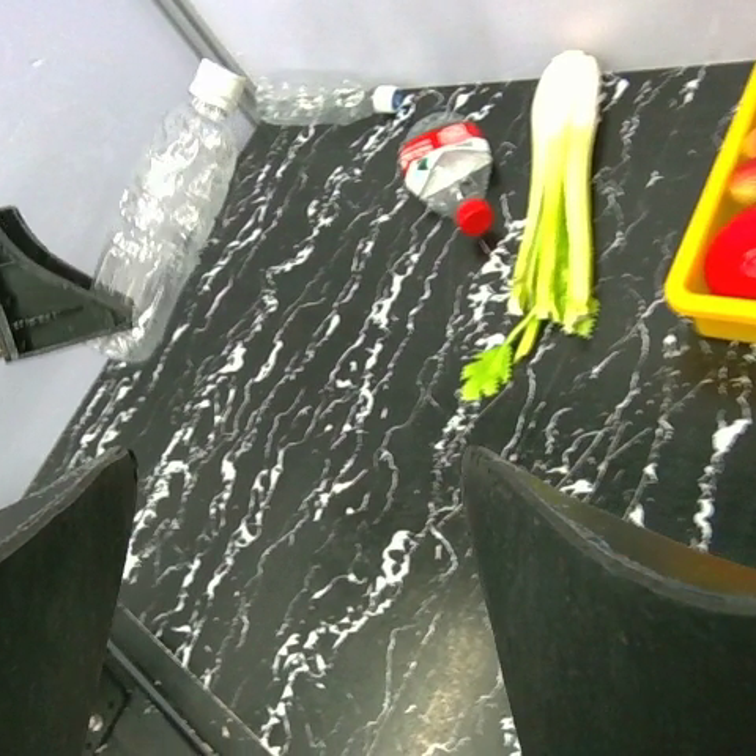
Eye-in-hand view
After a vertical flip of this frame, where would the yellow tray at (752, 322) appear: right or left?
right
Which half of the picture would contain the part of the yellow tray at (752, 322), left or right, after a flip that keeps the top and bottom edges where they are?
left
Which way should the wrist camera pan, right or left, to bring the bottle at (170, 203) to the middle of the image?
left
